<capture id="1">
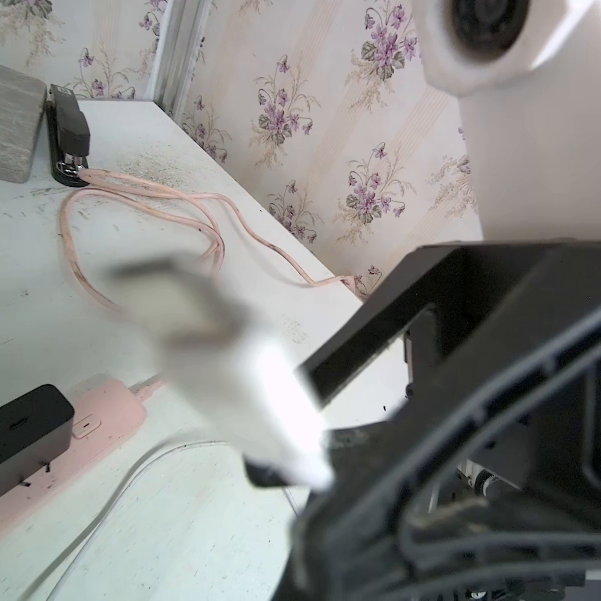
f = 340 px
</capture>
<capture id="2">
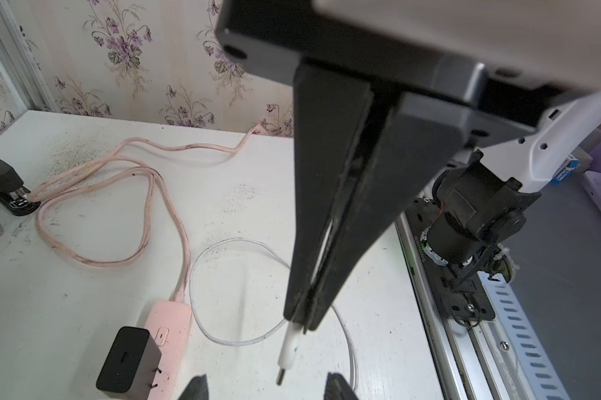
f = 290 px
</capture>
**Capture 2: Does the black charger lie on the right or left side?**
Left

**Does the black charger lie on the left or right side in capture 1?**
Left

